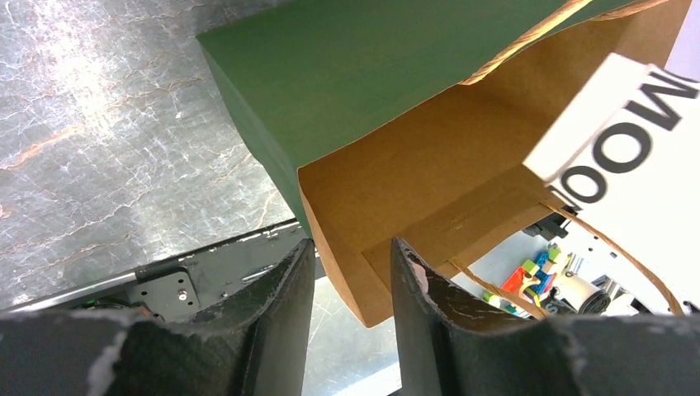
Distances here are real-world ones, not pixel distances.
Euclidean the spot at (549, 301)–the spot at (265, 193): 34.4 inches
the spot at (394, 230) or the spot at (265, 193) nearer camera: the spot at (394, 230)
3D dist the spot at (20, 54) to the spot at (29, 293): 9.4 inches
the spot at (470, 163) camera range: 10.9 inches
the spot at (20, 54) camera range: 10.7 inches
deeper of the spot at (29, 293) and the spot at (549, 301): the spot at (549, 301)
